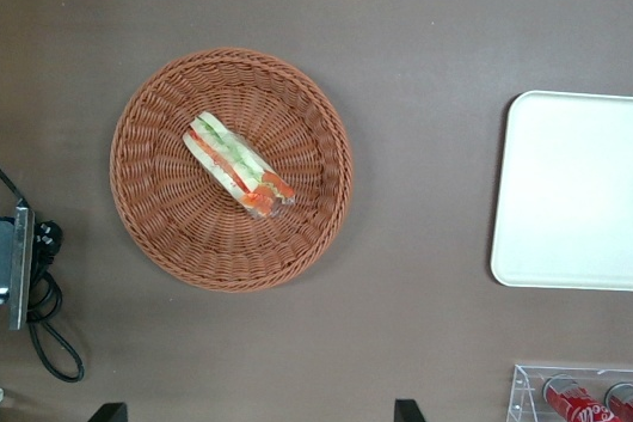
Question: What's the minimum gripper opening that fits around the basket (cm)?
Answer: That'd be about 29.0cm.

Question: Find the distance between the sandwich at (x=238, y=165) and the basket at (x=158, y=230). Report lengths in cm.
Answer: Estimated: 16.3cm.

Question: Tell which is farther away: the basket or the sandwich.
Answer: The basket is deeper.

